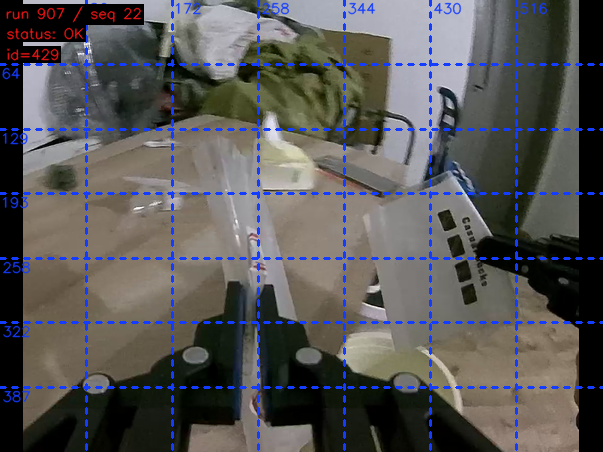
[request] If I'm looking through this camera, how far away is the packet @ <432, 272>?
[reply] approximately 8.4 inches
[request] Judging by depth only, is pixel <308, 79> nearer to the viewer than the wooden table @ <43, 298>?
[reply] no
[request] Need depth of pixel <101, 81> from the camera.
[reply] approximately 25.9 inches
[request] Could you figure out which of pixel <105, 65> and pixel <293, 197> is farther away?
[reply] pixel <105, 65>
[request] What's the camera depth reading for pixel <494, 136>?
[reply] approximately 85.2 inches
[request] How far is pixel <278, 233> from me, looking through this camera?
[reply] approximately 15.9 inches
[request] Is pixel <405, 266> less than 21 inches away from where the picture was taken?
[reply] yes
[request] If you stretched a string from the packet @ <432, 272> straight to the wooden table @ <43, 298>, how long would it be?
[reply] approximately 13.3 inches
